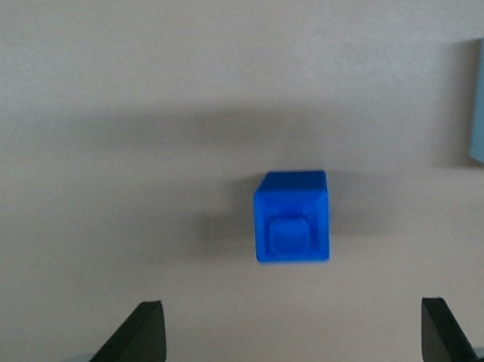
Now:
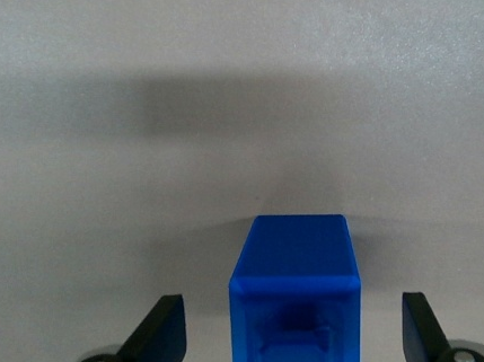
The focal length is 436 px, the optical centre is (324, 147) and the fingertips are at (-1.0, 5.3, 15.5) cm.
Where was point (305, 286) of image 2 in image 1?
[296, 194]
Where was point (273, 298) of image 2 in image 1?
[278, 202]
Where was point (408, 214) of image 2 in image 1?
[367, 170]
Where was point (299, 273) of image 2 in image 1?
[293, 189]
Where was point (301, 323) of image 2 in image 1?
[294, 214]
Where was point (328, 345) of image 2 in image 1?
[309, 223]
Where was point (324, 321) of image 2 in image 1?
[307, 212]
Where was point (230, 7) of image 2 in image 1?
[249, 38]
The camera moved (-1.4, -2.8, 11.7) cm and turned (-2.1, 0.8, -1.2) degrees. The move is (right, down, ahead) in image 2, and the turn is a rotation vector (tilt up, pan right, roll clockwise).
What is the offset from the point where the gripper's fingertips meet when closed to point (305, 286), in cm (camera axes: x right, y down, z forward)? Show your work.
Same point in image 1: (296, 194)
Lens distortion: small
Corrected for the turn = (296, 194) rotated by (2.1, -0.8, 1.2) degrees = (289, 177)
Parallax in y = 177 - 286 = -109 px
Pixels from centre = 177 - 147 = 30 px
Depth = (focal length × move down - pixels from centre × move ahead) / parallax = (436 × (-2.8) - 30 × 11.7) / (-109) = (-1220.8 - 351) / (-109) = -1571.8 / (-109) = 14.4 cm
Right of the camera = (x - centre x) × depth / focal length = (305 - 324) × 14.4 / 436 = -0.6 cm
Down from the camera = (y - centre y) × depth / focal length = (286 - 147) × 14.4 / 436 = 4.6 cm
Offset = (right, down, depth) - fingertips = (-0.6, 4.6, 14.4) - (-1.0, 5.3, 15.5) = (0.4, -0.7, -1.1) cm
Between the fingers? yes
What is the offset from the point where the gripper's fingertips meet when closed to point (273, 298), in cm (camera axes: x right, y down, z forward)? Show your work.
Same point in image 1: (278, 202)
Lens distortion: small
Corrected for the turn = (278, 202) rotated by (2.1, -0.8, 1.2) degrees = (271, 185)
Parallax in y = 185 - 298 = -113 px
Pixels from centre = 185 - 147 = 38 px
Depth = (focal length × move down - pixels from centre × move ahead) / parallax = (436 × (-2.8) - 38 × 11.7) / (-113) = (-1220.8 - 444.6) / (-113) = -1665.4 / (-113) = 14.7 cm
Right of the camera = (x - centre x) × depth / focal length = (273 - 324) × 14.7 / 436 = -1.7 cm
Down from the camera = (y - centre y) × depth / focal length = (298 - 147) × 14.7 / 436 = 5.1 cm
Offset = (right, down, depth) - fingertips = (-1.7, 5.1, 14.7) - (-1.0, 5.3, 15.5) = (-0.7, -0.2, -0.8) cm
Between the fingers? yes
